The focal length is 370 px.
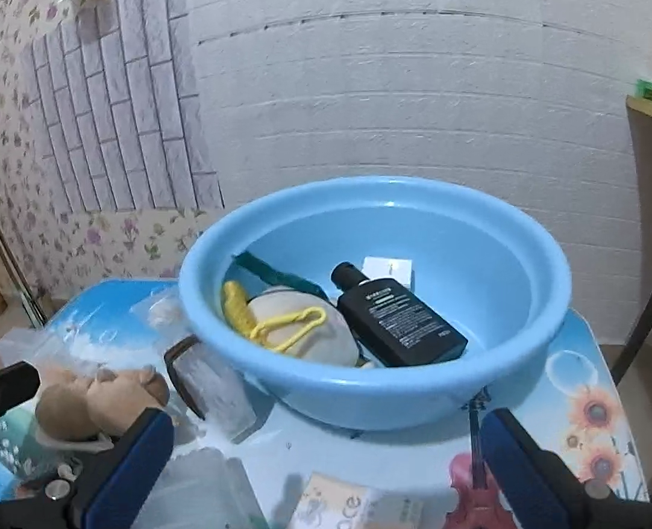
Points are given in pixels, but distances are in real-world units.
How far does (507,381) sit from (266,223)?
236mm

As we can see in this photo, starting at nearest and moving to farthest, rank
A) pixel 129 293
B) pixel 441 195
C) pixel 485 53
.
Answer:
pixel 441 195 < pixel 129 293 < pixel 485 53

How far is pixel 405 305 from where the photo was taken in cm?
27.6

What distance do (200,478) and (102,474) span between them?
0.124 meters

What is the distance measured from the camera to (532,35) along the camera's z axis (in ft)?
1.661

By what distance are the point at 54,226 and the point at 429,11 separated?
1296mm

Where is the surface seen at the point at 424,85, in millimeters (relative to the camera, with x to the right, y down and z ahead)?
(182, -341, 622)

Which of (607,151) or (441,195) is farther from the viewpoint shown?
(607,151)

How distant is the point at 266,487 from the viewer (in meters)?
0.189

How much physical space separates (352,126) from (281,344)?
0.603m

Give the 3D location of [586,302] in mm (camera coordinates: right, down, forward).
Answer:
(660, 79, 769)

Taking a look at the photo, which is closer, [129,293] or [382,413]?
[382,413]

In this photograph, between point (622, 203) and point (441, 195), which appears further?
point (622, 203)

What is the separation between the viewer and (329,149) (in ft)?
2.424

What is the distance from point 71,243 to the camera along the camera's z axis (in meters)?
1.081

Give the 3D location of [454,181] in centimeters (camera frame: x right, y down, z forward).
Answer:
(26.0, -17.3, 71.1)

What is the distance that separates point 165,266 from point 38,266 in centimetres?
75.0

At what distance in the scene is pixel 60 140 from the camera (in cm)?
85.2

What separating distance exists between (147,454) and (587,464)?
24.7 centimetres

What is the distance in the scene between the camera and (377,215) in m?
0.347

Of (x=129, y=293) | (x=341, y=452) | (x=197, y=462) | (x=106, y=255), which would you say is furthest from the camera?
(x=106, y=255)

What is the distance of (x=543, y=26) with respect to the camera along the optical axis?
1.604 ft

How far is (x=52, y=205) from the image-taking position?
100.3cm
